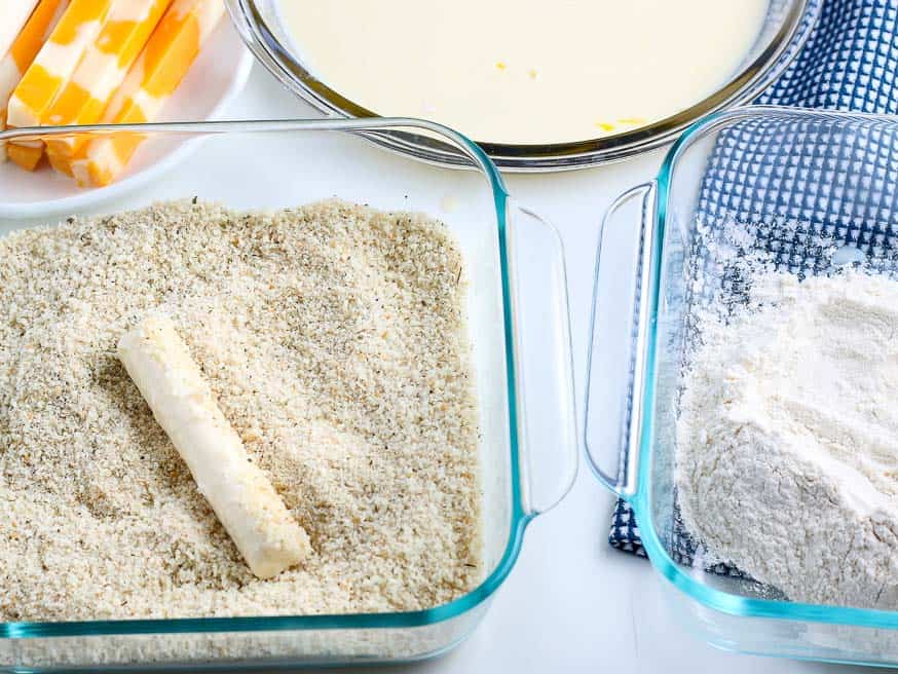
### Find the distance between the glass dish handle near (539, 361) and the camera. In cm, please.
About 62.1 cm.

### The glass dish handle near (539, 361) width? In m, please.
About 0.021 m.

